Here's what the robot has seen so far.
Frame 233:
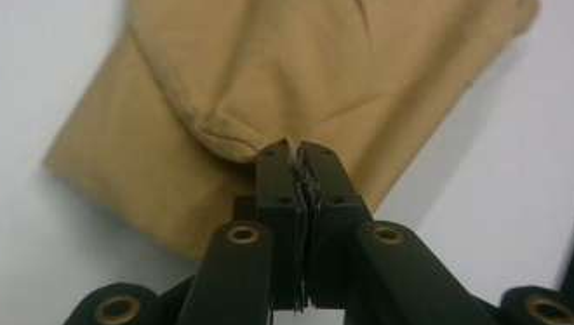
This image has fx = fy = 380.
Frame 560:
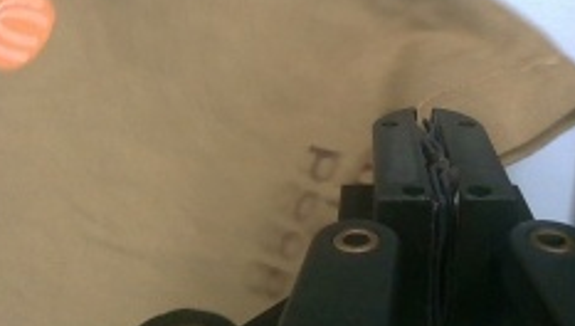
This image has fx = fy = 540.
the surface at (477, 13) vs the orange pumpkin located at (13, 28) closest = surface at (477, 13)
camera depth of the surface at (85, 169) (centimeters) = 17.3
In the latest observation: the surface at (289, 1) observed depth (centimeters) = 17.9
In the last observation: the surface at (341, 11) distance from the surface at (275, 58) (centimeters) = 2.7
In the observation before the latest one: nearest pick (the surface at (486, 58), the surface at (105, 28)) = surface at (105, 28)
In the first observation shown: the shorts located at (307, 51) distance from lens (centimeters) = 17.4
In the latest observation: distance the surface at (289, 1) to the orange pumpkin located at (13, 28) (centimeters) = 9.5
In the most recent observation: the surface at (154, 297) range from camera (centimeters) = 14.9
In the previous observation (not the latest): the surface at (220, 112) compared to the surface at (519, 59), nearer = surface at (220, 112)
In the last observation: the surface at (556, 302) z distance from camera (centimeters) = 5.6
